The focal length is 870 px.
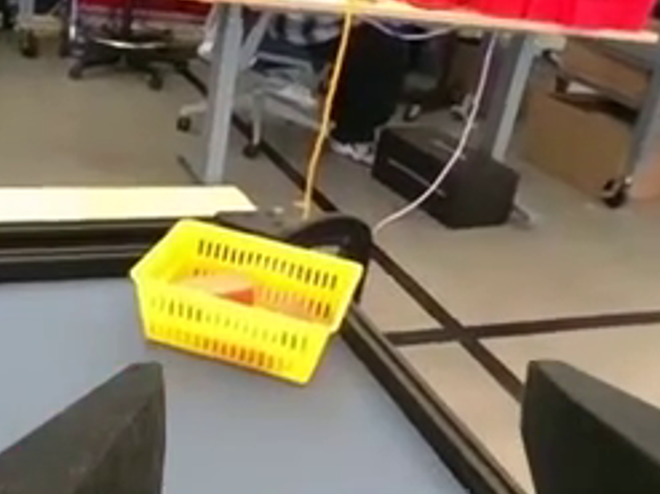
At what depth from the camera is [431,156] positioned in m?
3.265

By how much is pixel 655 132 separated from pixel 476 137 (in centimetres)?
71.7

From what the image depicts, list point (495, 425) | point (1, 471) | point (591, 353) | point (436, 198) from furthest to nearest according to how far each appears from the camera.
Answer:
point (436, 198)
point (591, 353)
point (495, 425)
point (1, 471)

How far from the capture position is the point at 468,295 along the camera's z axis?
269.0cm

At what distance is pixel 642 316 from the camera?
278.6 centimetres

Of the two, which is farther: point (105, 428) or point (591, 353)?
point (591, 353)

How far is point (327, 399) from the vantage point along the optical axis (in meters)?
0.595

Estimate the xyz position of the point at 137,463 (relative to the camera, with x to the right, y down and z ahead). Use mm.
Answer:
(-20, 22, 86)

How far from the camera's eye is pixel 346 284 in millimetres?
664

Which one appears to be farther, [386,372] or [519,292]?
[519,292]

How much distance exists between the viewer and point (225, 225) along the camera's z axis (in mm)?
766

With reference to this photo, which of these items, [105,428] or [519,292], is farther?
[519,292]

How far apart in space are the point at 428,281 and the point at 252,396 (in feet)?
7.110

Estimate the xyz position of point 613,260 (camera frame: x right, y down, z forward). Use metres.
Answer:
(0.995, 0.047, 3.153)

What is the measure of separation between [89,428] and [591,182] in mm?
3782

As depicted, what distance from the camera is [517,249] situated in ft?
10.159

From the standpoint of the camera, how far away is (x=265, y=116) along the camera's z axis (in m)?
3.561

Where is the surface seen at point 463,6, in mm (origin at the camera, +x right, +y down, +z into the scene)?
(426, -779, 2842)

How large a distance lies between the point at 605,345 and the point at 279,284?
6.820ft

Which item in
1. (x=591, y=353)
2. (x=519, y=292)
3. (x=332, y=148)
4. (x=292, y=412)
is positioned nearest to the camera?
(x=292, y=412)

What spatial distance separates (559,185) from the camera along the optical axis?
12.449 ft

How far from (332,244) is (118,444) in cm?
67.4

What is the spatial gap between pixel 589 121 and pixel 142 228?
3.170 meters
